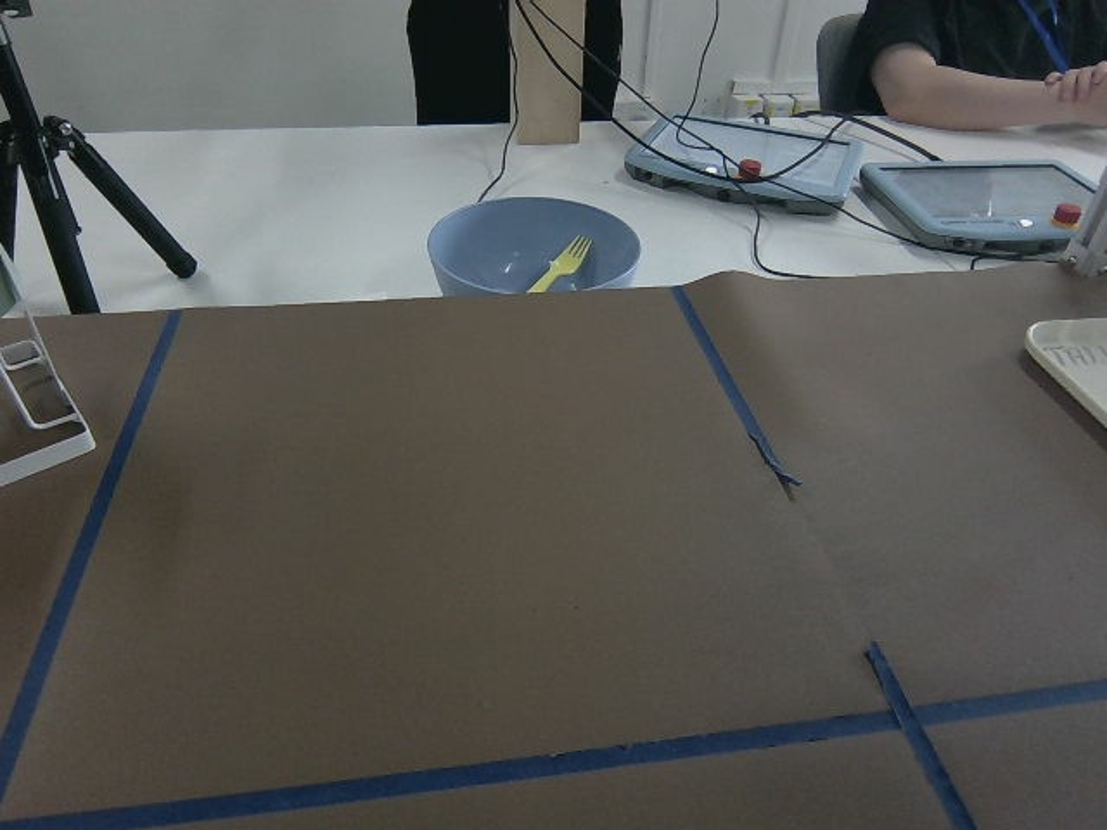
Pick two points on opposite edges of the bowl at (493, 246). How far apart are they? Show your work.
True size ≈ 19.5 cm
Edges: (428, 248), (638, 241)
Size in the image = √((638 - 428)² + (248 - 241)²) = 210 px
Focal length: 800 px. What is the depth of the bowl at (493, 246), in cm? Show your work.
Depth = focal length × true size / size in the image = 800 × 19.5 / 210 = 74.3 cm
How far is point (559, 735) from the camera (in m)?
0.361
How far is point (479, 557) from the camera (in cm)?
44.0
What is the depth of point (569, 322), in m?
0.624
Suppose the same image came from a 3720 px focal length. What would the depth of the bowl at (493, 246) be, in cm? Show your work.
Depth = focal length × true size / size in the image = 3720 × 19.5 / 210 = 345.4 cm
